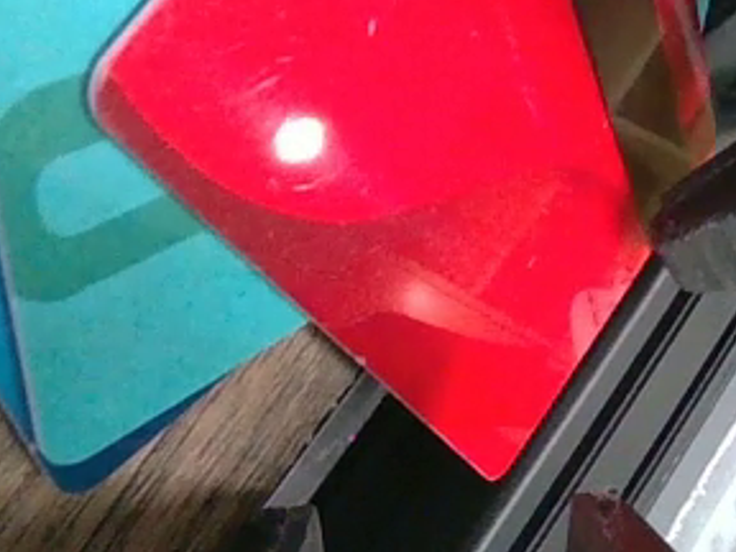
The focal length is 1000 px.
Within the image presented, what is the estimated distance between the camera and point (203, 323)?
73 mm

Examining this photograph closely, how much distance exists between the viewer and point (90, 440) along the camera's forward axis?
0.070 m

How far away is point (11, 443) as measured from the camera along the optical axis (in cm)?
6.7

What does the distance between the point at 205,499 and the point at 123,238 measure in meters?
0.030

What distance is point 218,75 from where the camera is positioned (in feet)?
0.209

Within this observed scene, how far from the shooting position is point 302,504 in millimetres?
98

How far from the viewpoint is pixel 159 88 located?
0.061m

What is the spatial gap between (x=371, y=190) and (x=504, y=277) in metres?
0.027

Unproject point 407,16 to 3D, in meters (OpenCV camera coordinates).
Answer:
(0.003, -0.019, 0.074)

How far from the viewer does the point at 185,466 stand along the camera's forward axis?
8.2 centimetres

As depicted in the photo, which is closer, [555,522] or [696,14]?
[696,14]

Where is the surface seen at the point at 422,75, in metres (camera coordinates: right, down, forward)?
(0.004, -0.016, 0.079)

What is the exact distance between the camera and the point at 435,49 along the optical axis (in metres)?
0.078

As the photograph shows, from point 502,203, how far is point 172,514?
4.1 centimetres

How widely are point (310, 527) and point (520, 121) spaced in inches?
1.62

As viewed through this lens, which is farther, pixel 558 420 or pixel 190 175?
pixel 558 420

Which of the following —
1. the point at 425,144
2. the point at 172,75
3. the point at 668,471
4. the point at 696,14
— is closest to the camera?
the point at 172,75

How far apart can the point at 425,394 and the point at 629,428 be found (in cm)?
6.2

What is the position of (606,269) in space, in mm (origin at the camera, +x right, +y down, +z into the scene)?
(29, -1, 121)

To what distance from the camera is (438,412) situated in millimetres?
106

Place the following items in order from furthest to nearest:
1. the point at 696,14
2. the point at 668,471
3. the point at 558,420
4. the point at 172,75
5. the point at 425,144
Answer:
the point at 668,471 > the point at 558,420 > the point at 696,14 > the point at 425,144 > the point at 172,75

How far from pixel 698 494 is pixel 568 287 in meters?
0.090
